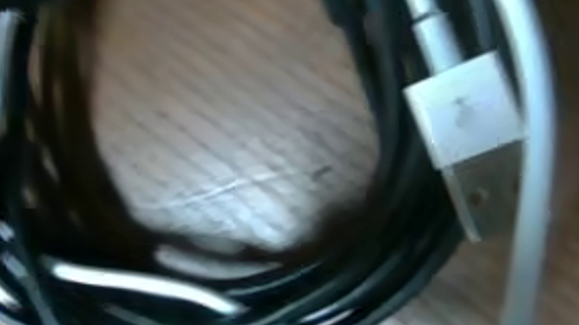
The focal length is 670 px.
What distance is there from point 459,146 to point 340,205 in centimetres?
4.5

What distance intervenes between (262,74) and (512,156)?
6.2 centimetres

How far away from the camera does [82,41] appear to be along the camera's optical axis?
0.519 ft

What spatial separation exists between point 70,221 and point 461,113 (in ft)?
0.341

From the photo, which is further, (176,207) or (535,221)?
(176,207)

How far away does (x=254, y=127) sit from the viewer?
5.74 inches

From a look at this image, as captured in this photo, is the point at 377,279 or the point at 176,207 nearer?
the point at 377,279

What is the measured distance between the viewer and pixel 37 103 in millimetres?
163

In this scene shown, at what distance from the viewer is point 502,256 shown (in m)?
0.132

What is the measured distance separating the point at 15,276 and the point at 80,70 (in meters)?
0.052

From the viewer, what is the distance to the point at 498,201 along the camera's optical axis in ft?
0.333

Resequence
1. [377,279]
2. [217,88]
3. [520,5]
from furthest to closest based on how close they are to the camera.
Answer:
[217,88] > [377,279] > [520,5]

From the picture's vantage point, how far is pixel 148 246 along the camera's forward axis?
0.156 metres

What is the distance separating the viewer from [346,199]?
0.461ft

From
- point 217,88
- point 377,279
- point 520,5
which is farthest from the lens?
point 217,88

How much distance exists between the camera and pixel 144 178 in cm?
15.5

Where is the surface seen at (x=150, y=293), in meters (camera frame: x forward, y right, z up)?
(0.144, -0.031, -0.029)

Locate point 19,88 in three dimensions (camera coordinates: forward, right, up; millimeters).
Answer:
(144, -60, 16)

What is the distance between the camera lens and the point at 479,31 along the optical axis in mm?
107

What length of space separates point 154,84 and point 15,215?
0.043 meters

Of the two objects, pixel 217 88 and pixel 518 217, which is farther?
pixel 217 88

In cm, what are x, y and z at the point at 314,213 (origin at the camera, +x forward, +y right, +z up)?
(14.3, 0.5, -1.1)

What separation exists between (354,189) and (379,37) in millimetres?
36
